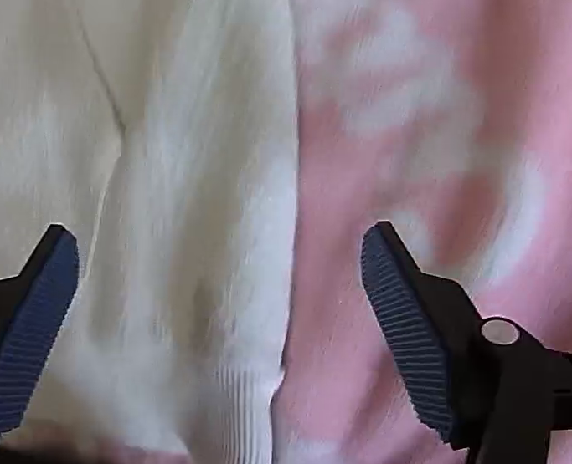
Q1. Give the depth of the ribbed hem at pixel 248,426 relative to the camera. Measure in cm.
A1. 18 cm

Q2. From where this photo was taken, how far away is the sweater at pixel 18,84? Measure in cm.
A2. 24 cm

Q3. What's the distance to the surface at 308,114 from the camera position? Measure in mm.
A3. 174 mm

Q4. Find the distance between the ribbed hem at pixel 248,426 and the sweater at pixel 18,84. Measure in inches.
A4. 8 in

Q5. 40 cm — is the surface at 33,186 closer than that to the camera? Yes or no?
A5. yes

